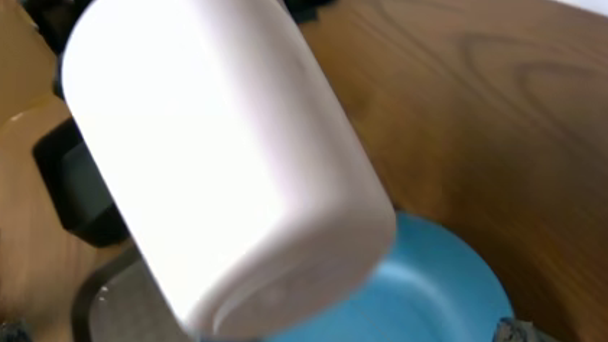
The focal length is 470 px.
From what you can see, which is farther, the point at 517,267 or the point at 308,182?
the point at 517,267

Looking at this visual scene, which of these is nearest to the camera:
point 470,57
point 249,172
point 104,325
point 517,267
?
point 249,172

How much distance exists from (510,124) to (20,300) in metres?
0.539

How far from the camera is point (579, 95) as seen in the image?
44.0cm

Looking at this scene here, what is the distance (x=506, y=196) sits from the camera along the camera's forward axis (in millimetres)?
391

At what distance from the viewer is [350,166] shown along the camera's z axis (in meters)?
0.110

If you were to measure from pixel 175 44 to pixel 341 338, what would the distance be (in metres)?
0.281

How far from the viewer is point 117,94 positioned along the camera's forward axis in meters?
0.114

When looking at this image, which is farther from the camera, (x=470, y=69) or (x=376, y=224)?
(x=470, y=69)

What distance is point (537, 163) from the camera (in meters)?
0.404

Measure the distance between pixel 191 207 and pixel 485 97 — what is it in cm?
43.5

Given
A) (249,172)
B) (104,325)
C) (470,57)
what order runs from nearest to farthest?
(249,172) < (104,325) < (470,57)

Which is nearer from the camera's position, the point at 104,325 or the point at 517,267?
the point at 517,267

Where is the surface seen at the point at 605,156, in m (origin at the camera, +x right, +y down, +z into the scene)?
(0.231, -0.011, 0.388)

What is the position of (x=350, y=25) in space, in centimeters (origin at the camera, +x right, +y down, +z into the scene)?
(6.2, -20.2, 66.9)

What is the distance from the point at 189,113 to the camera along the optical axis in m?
0.107

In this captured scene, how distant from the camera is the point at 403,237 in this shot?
341 millimetres

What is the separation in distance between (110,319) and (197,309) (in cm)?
38.2

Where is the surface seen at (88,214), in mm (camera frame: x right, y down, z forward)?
(-268, 54, 555)

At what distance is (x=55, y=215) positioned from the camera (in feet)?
1.920

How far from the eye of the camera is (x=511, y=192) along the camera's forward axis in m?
0.393

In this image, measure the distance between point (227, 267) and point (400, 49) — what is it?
532 mm

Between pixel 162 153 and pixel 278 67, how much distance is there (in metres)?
0.036
